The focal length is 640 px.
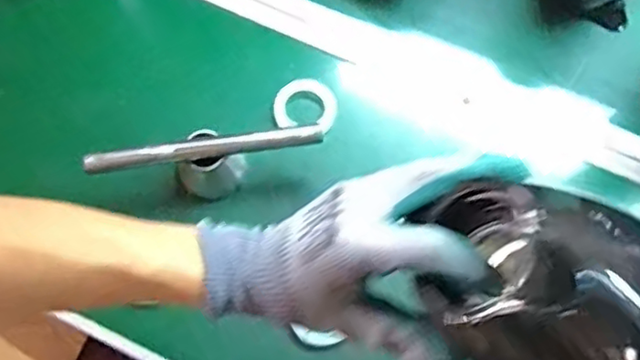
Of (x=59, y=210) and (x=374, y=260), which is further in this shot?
(x=59, y=210)

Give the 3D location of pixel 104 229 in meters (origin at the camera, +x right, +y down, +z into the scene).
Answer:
(-0.129, 0.030, 0.384)

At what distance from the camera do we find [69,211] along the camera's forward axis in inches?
15.22

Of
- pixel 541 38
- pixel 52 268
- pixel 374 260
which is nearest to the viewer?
pixel 374 260

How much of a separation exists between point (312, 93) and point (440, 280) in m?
0.320

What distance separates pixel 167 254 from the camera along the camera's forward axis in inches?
15.12

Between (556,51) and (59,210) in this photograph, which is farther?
(556,51)

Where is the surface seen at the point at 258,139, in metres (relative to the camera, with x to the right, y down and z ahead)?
(-0.052, -0.034, 0.541)

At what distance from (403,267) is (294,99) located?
31.8cm

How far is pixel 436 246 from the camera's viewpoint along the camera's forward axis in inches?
12.53

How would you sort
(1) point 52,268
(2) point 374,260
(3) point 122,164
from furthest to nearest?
(3) point 122,164 → (1) point 52,268 → (2) point 374,260

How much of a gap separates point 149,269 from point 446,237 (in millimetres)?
174

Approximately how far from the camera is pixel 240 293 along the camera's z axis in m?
0.376

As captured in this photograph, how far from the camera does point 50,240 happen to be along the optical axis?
1.214 feet

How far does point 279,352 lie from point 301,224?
0.217 meters

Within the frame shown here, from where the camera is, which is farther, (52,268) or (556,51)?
(556,51)

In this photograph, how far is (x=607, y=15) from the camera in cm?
61.7

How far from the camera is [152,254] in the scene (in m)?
0.381

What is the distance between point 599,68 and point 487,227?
39.6 centimetres

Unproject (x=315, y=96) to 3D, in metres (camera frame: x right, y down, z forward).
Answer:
(-0.004, -0.080, 0.610)

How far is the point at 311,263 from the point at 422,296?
0.206ft

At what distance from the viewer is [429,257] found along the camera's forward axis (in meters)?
0.321

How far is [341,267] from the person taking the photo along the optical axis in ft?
1.119
